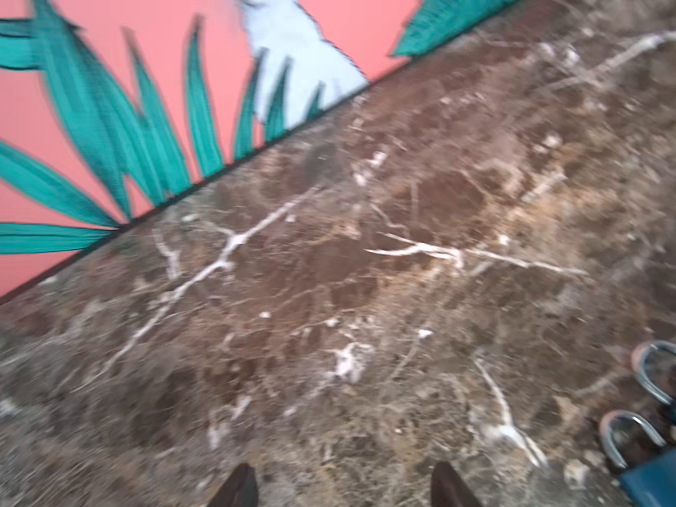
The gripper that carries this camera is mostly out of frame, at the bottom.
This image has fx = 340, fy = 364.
> Report the horizontal and vertical correction that brings the gripper in line with the padlock near x=663, y=484.
18.4 cm right, 8.9 cm down
> Where along the depth axis is the padlock near x=663, y=484, counting from the camera?
~18.8 cm
